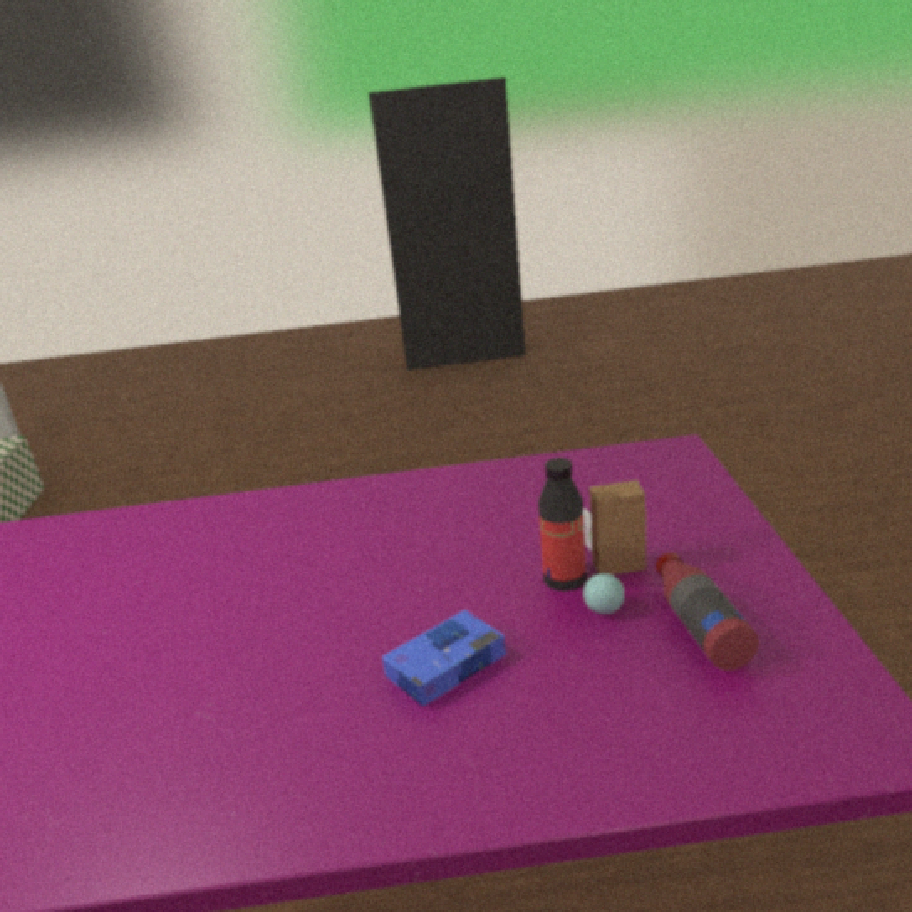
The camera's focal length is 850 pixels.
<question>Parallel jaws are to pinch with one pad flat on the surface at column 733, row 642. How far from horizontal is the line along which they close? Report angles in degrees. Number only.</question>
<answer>0</answer>
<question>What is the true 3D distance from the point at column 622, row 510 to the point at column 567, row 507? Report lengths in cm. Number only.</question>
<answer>7</answer>
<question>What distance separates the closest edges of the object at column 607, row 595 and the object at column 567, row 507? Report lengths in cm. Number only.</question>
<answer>3</answer>
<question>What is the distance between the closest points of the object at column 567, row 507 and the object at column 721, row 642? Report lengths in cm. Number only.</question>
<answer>8</answer>
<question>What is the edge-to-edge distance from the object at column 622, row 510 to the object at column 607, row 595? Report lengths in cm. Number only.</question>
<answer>4</answer>
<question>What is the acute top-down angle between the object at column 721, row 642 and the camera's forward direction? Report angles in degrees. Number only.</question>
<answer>8</answer>
